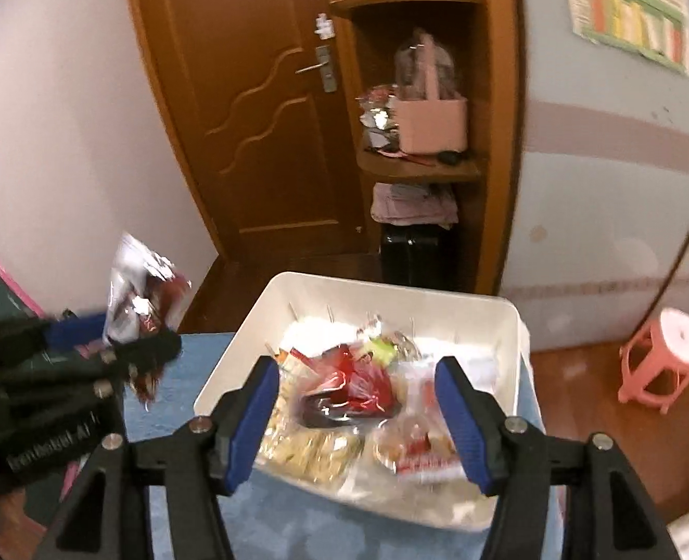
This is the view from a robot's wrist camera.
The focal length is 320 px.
what depth is the bin seen at [251, 330] at
Answer: It's roughly 0.388m from the lens.
How much distance separates the camera from the surface at [196, 67]?
Answer: I'd say 1.034m.
Report the depth value at the surface at [360, 75].
Answer: It's about 1.010m away.
What's the depth of the surface at [337, 121] in this frame?
Answer: Looks like 1.177m.
whats closer to the camera the surface at [297, 156] or the surface at [405, 471]
Answer: The surface at [405, 471], I think.
Please determine how far apart the bin seen at [251, 330] and the surface at [297, 156] are.
Answer: Best guess: 1.106m.
Is it the surface at [241, 143] or the surface at [440, 434] that's closer to the camera?
Answer: The surface at [440, 434], I think.
Let me check the distance from the surface at [337, 121] to the surface at [440, 434].
Answer: About 1.225m.
